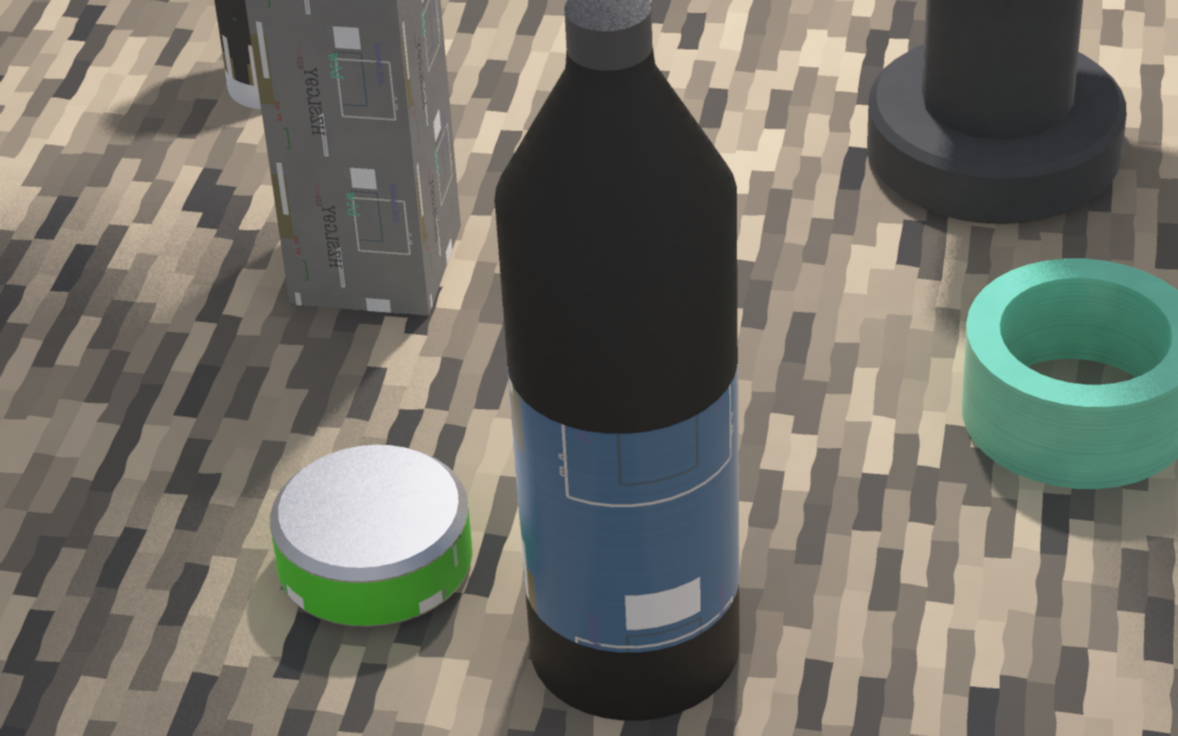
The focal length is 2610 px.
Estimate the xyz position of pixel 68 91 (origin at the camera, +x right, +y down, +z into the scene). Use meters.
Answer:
(-0.286, -0.152, 1.434)

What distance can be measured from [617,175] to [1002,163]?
430 millimetres

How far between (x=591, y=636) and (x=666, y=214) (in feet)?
0.664

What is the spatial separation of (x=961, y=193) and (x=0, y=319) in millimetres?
478

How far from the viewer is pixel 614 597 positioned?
1015 millimetres

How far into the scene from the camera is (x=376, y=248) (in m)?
1.246

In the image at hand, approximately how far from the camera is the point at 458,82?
1.425 meters

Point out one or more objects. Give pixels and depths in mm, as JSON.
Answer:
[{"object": "can", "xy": [372, 535], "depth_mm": 1099}, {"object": "bottle", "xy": [623, 379], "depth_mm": 944}]

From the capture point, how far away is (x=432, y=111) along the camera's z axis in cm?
123.9

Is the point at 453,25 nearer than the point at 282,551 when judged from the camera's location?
No

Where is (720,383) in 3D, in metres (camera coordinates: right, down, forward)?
(0.049, 0.006, 0.970)

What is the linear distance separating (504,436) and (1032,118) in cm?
31.8

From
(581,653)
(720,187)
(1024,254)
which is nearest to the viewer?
(720,187)

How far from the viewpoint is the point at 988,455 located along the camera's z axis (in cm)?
117.3

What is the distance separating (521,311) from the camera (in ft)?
3.106

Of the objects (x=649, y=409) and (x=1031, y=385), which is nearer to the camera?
(x=649, y=409)

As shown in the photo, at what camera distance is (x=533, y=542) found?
1.025 meters

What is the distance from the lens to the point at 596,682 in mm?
1049
